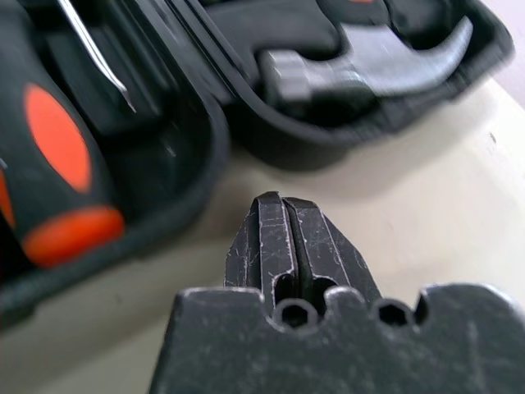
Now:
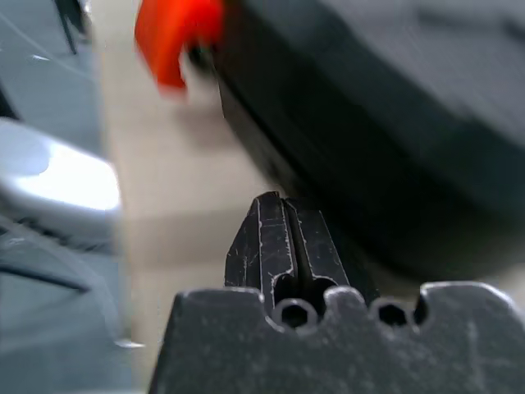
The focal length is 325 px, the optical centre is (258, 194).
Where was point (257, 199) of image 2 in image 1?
on the gripper
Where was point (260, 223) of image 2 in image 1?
on the gripper
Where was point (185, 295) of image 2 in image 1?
on the gripper
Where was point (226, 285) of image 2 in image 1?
on the gripper
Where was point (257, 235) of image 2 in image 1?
on the gripper
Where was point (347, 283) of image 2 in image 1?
on the gripper
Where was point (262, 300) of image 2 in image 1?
on the gripper
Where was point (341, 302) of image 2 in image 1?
on the gripper
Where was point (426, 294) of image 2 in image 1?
on the gripper
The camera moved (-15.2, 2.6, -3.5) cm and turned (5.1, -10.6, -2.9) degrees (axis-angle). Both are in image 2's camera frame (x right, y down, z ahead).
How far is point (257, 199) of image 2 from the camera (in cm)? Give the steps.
Same point in image 1: it moves with the camera, so can't triangulate
Depth by eye ≈ 8.7 cm
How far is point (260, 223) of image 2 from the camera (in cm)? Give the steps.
Same point in image 1: it moves with the camera, so can't triangulate
Depth by eye ≈ 7.3 cm
